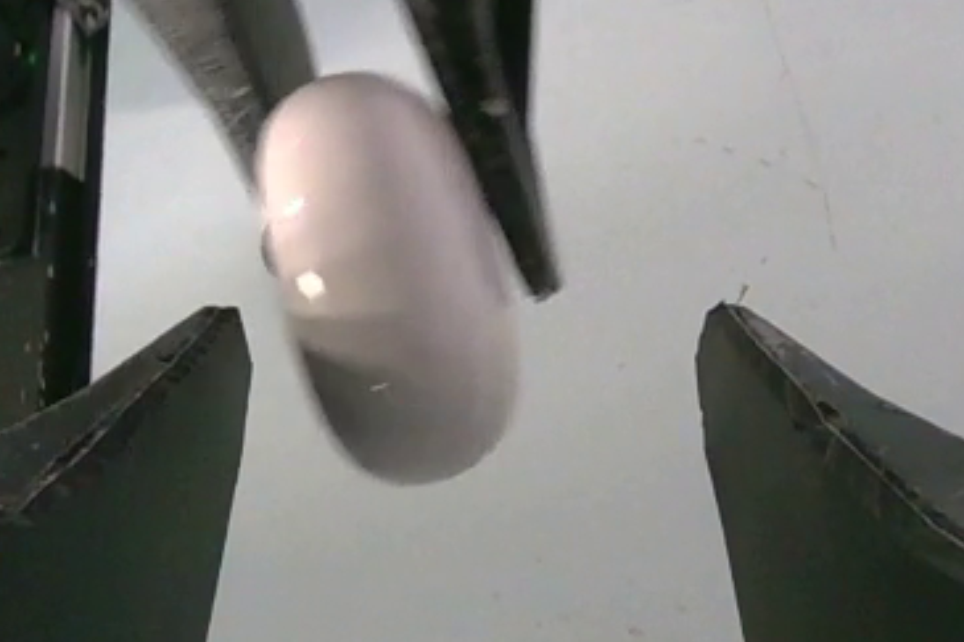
<question>Is the width of the white earbud above 60 mm? Answer yes or no.</question>
<answer>no</answer>
<question>How long is the white earbud from one end to the other? Give it in mm. Tell me briefly.</question>
<answer>Maybe 51 mm.</answer>
<question>What is the depth value of the white earbud? Give it in mm. Tell me briefly.</question>
<answer>It's about 132 mm away.</answer>
